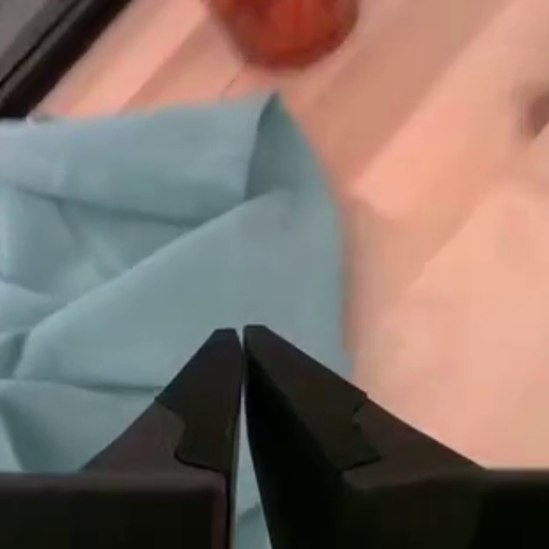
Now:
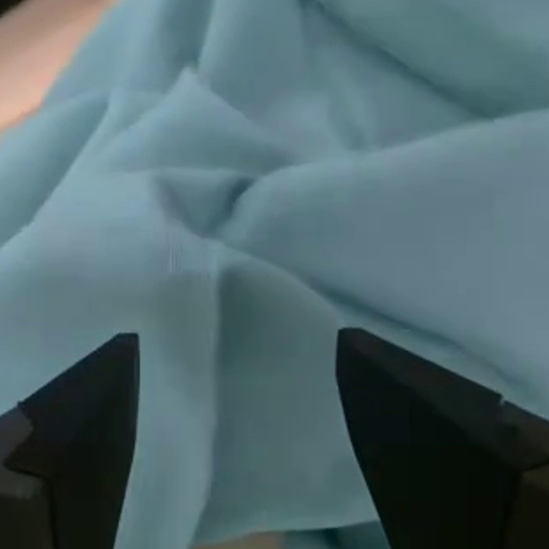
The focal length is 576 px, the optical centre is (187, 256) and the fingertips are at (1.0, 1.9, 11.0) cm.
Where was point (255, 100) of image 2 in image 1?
[44, 276]
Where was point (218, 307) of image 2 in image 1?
[2, 423]
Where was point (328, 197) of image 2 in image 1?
[81, 321]
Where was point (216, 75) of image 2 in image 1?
[11, 270]
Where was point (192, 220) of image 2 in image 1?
out of view
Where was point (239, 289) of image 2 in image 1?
[10, 407]
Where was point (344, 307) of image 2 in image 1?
[113, 392]
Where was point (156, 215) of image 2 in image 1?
out of view
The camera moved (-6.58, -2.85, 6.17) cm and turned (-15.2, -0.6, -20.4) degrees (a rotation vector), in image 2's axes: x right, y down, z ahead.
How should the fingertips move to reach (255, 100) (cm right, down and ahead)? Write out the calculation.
Match in image 1: (44, 276)
Lens distortion: small
With the camera's turn undone = (44, 276) rotated by (15.2, 0.6, 20.4) degrees = (75, 71)
Parallax in x = 75 - 255 = -180 px
Pixels from centre = 75 - 187 = -112 px
Depth = (focal length * move right - pixels from centre * move ahead) / parallax = (576 * (-6.58) - (-112) * 6.17) / (-180) = (-3790.08 - (-691.04)) / (-180) = -3099.04 / (-180) = 17.2 cm
Right of the camera = (x - centre x) * depth / focal length = (255 - 187) * 17.2 / 576 = 2.0 cm
Down from the camera = (y - centre y) * depth / focal length = (100 - 256) * 17.2 / 576 = -4.7 cm
Offset = (right, down, depth) - fingertips = (2.0, -4.7, 17.2) - (1.0, 1.9, 11.0) = (1.0, -6.6, 6.2) cm
If I closed now, would that point be between the fingertips? no
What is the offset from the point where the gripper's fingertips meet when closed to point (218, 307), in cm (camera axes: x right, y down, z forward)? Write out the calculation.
Match in image 1: (2, 423)
Lens distortion: small
With the camera's turn undone = (2, 423) rotated by (15.2, 0.6, 20.4) degrees = (-6, 198)
Parallax in x = -6 - 218 = -224 px
Pixels from centre = -6 - 187 = -193 px
Depth = (focal length * move right - pixels from centre * move ahead) / parallax = (576 * (-6.58) - (-193) * 6.17) / (-224) = (-3790.08 - (-1190.81)) / (-224) = -2599.27 / (-224) = 11.6 cm
Right of the camera = (x - centre x) * depth / focal length = (218 - 187) * 11.6 / 576 = 0.6 cm
Down from the camera = (y - centre y) * depth / focal length = (307 - 256) * 11.6 / 576 = 1.0 cm
Offset = (right, down, depth) - fingertips = (0.6, 1.0, 11.6) - (1.0, 1.9, 11.0) = (-0.4, -0.9, 0.6) cm
If I closed now, would that point be between the fingertips? maybe
